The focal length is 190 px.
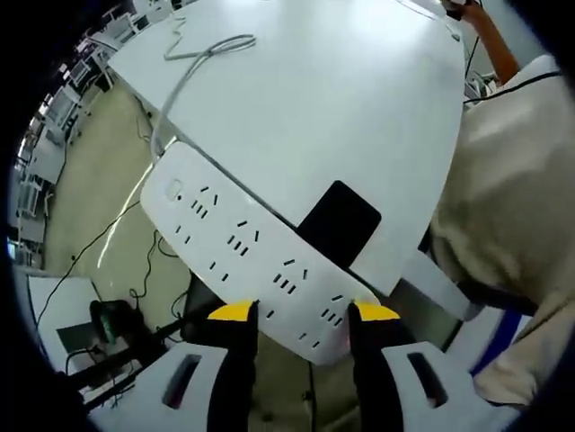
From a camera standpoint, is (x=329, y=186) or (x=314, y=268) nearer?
(x=314, y=268)

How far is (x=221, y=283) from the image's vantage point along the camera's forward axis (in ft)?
0.402

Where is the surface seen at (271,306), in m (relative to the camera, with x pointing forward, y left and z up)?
(0.121, 0.020, -0.063)

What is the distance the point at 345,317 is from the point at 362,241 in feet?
0.196

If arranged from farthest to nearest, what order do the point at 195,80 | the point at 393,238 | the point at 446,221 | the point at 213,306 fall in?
1. the point at 213,306
2. the point at 446,221
3. the point at 195,80
4. the point at 393,238

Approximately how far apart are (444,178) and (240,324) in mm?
226

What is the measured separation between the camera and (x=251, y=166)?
0.150 meters

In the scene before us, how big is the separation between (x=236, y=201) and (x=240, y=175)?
2.9 cm

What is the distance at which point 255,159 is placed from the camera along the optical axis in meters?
0.151

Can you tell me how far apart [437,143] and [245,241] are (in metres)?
0.232

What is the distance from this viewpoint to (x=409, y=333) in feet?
0.206

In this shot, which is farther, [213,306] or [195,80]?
[213,306]

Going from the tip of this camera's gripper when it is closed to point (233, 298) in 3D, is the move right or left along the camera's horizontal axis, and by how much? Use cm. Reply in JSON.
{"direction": "left", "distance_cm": 4.6}

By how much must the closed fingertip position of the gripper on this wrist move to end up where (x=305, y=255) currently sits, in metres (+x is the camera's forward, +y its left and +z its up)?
(0.002, -0.005, 0.024)

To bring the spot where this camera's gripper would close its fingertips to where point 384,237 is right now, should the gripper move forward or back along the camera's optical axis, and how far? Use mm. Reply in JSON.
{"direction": "forward", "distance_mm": 22}

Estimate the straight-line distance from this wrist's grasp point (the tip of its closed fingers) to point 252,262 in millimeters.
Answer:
36

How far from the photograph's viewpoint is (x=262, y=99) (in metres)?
0.164

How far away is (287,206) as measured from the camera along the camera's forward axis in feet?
0.477

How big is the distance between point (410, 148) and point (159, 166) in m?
0.246

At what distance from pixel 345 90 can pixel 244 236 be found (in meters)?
0.184

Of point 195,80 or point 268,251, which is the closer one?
point 268,251

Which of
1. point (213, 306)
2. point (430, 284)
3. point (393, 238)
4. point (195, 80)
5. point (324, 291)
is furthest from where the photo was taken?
point (213, 306)

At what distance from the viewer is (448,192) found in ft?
0.844

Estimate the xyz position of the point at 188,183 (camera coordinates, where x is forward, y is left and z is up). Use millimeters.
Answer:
(131, 90, 26)

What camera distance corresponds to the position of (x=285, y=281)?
0.123 m

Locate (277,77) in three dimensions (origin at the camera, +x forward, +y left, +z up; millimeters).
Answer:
(172, 27, 157)

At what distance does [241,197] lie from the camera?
13.1 centimetres
